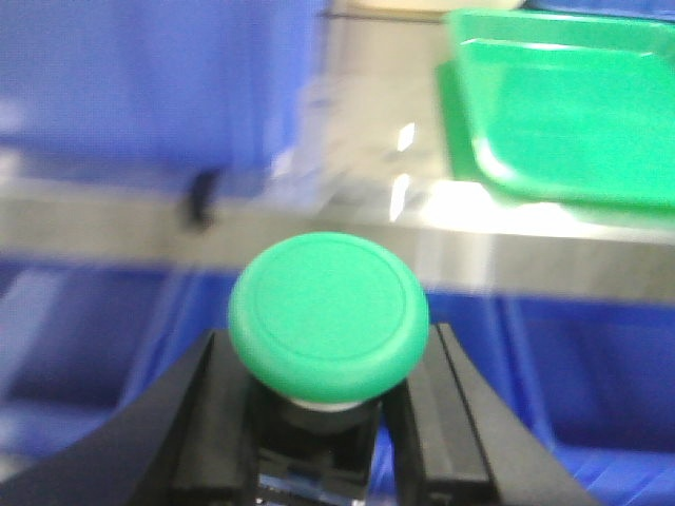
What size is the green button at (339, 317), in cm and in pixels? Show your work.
True size ≈ 3.4 cm
Edges: (229, 322), (428, 313)
Size in the image = √((428 - 229)² + (322 - 313)²) = 199 px
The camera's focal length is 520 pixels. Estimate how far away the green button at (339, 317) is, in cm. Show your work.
Distance = focal length · true size / size in the image = 520 · 3.4 / 199 = 8.9 cm
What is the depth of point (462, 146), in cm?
39.7
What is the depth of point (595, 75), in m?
0.526
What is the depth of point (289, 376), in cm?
8.2
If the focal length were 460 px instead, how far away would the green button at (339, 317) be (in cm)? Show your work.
Distance = focal length · true size / size in the image = 460 · 3.4 / 199 = 7.9 cm
